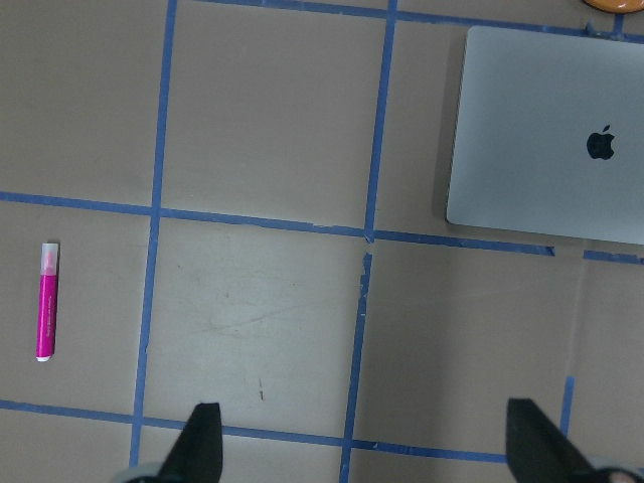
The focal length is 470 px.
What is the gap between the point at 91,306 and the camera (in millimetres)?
524

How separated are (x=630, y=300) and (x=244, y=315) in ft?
1.408

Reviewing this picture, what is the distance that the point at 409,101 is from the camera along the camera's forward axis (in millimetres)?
506

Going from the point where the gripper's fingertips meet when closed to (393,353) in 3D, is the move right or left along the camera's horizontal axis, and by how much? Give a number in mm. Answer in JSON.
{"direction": "right", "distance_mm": 64}

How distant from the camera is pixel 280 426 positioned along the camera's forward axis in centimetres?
52.7

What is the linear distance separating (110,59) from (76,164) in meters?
0.121

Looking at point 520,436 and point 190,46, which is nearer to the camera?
point 520,436

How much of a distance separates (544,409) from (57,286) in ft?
1.854

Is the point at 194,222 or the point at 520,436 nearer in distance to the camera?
the point at 520,436

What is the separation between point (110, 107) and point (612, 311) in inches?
23.58

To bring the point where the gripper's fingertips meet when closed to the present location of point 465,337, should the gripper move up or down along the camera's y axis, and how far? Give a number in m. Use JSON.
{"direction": "down", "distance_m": 0.050}

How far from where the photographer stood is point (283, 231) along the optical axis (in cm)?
51.6

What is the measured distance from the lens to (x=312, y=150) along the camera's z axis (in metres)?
0.511

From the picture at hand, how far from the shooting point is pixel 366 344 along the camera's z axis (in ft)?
1.708

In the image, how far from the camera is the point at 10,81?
0.513 metres

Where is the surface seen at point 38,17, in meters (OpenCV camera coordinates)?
(-0.316, -0.245, 0.508)

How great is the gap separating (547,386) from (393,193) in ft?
0.908

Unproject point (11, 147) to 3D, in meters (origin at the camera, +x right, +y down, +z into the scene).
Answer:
(-0.351, -0.104, 0.517)

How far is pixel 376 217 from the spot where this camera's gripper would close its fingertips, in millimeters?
365

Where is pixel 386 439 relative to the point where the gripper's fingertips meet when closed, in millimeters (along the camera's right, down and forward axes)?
(57, 166, 366)

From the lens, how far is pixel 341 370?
52.3cm

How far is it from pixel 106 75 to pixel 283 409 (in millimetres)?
419

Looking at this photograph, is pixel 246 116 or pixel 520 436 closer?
pixel 520 436

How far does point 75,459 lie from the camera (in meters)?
0.534

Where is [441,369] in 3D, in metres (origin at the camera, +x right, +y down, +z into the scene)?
(0.128, 0.145, 0.521)
